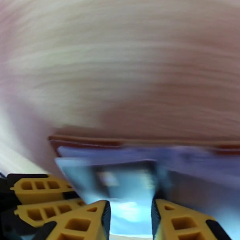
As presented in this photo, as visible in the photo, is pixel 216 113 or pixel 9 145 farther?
pixel 9 145

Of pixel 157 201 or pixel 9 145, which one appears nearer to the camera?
pixel 157 201

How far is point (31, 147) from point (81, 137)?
7.6 cm

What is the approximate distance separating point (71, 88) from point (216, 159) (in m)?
0.077

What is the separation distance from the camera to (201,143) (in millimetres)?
65

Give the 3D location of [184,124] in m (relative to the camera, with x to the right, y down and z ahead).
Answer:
(0.026, 0.002, 0.064)

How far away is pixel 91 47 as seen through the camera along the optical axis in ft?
0.208

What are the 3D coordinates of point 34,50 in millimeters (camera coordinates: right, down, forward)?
(-48, -38, 76)

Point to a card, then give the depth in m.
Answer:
[123, 185], 0.090 m

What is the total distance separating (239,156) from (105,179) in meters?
0.073

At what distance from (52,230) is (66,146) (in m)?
0.060

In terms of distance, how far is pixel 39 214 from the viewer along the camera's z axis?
8.8 cm

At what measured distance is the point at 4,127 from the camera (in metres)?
0.151

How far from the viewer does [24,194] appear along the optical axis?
0.319 ft

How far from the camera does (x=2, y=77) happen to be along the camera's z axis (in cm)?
10.4

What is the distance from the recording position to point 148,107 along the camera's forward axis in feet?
0.221

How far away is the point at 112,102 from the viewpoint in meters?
0.074
